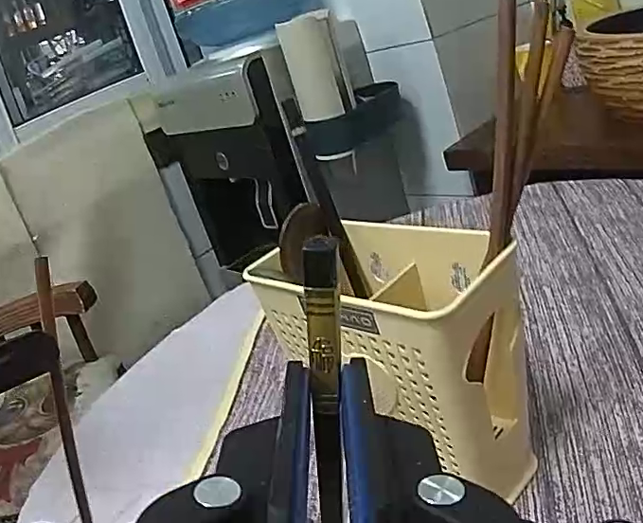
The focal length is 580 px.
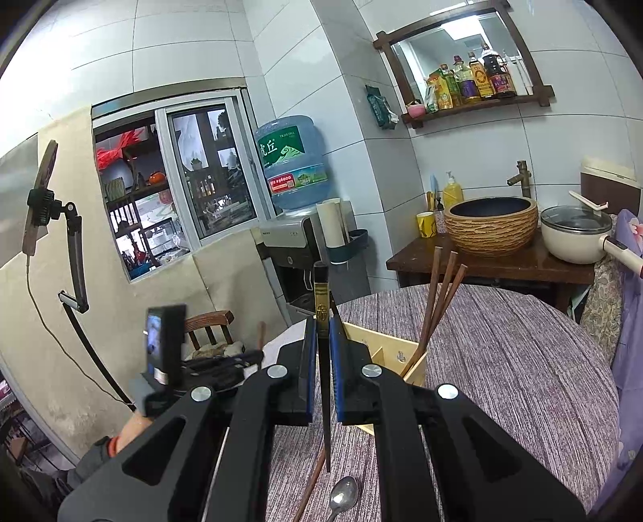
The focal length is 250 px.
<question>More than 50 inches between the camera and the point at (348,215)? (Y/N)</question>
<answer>N.</answer>
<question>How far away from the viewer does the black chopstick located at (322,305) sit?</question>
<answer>Approximately 4.3 inches.</answer>
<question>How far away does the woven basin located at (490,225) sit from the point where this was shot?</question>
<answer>Approximately 24.5 inches.</answer>
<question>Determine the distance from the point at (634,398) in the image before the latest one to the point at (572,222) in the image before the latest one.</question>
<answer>Approximately 10.9 inches.</answer>
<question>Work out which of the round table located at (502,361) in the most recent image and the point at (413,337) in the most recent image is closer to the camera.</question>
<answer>The round table located at (502,361) in the most recent image.</answer>
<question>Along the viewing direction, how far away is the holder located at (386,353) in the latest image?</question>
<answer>Approximately 11.8 inches.</answer>
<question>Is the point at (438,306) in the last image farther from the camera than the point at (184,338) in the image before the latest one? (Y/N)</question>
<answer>N.</answer>
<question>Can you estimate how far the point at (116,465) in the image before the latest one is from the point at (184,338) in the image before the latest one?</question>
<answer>Approximately 7.7 inches.</answer>
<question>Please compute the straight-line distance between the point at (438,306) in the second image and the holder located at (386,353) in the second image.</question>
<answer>Approximately 4.4 inches.</answer>
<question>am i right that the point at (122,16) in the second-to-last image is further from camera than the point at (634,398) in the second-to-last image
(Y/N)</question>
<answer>Y.</answer>
